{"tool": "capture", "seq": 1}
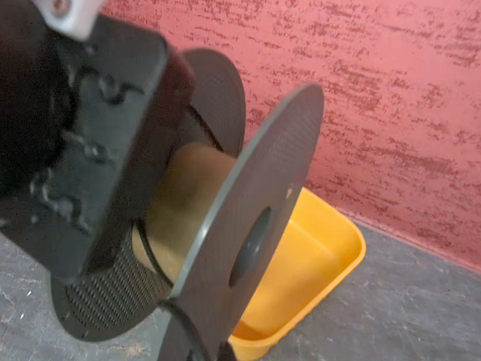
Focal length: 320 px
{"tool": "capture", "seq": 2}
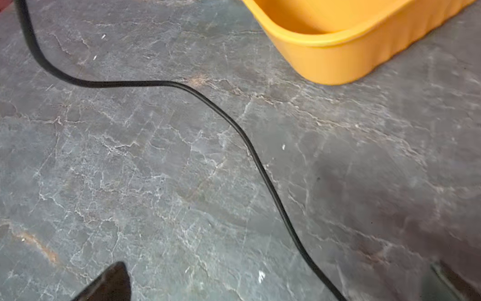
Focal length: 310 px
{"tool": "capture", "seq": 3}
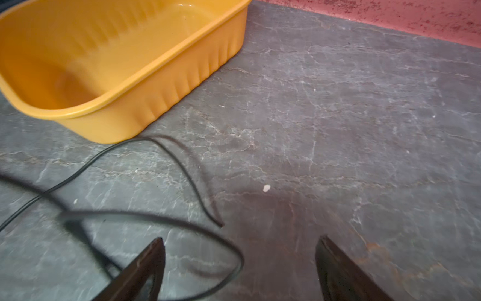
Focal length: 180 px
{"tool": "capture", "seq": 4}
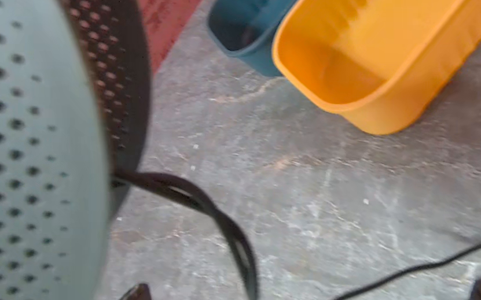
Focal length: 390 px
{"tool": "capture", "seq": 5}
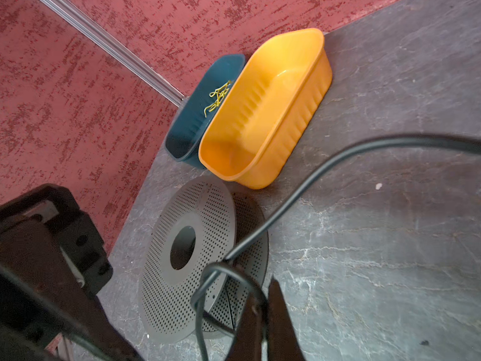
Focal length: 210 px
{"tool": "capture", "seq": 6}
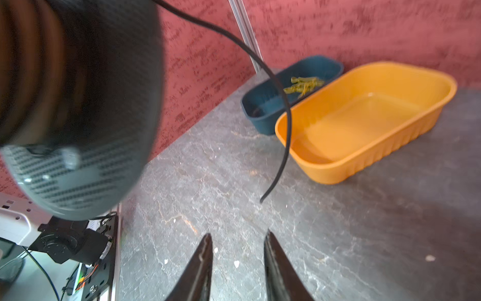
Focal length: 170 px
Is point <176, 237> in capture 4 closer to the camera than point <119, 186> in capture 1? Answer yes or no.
No.
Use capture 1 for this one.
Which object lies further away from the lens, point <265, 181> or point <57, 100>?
Point <265, 181>.
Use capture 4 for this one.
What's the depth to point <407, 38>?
33.6 centimeters.
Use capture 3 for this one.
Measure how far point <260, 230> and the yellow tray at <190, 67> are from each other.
15.6 centimeters.
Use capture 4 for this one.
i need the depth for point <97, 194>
9.9 centimeters.
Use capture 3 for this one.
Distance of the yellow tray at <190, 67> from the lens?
17.8 centimeters.
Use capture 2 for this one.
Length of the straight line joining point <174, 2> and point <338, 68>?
23.1 centimeters.
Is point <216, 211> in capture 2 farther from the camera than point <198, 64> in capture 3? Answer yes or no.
Yes.
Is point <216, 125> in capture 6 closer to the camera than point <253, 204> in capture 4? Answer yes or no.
No.
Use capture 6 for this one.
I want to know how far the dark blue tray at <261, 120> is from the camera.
40.3 centimeters.
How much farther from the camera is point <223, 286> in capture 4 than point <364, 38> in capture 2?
21.4 centimeters.
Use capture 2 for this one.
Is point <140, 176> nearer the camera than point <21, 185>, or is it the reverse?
Point <140, 176>.
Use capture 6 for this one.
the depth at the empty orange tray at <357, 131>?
33.8 centimeters.
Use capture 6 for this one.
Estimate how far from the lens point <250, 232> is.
30.9 centimeters.
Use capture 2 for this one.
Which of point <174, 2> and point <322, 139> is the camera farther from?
Point <174, 2>.
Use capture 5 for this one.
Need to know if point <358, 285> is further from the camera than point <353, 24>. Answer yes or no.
No.
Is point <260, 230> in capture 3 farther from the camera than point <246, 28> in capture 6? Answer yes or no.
No.
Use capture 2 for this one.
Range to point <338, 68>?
19.6 centimeters.
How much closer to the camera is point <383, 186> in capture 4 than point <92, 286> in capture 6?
7.1 centimeters.
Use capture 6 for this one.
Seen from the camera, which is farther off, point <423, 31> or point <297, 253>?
Point <423, 31>.
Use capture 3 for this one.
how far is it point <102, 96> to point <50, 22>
15.3 centimeters.
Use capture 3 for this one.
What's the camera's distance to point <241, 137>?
19.3 centimeters.
